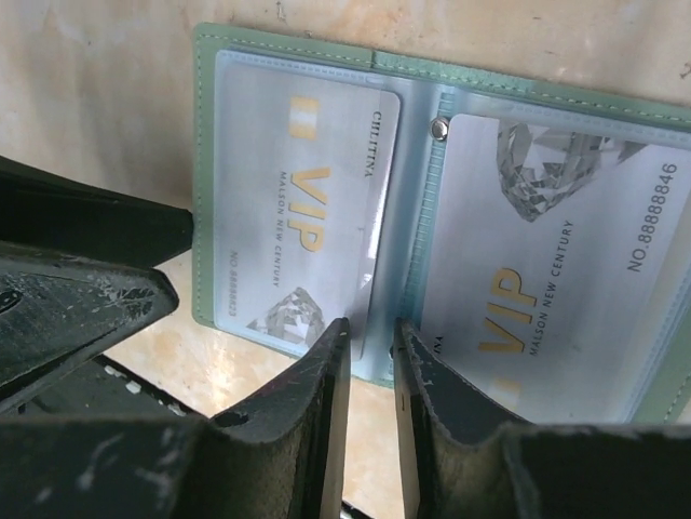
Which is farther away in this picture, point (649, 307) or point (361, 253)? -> Point (361, 253) is the more distant one.
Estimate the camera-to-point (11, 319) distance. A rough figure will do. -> It's 0.12 m away.
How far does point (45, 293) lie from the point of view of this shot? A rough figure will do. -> Around 0.12 m.
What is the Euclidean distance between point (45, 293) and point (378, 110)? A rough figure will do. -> It comes to 0.10 m.
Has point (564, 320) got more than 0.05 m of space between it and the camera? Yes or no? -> yes
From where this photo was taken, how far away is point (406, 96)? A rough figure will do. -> It's roughly 0.12 m from the lens.
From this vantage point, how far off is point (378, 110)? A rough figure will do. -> I'd say 0.13 m.
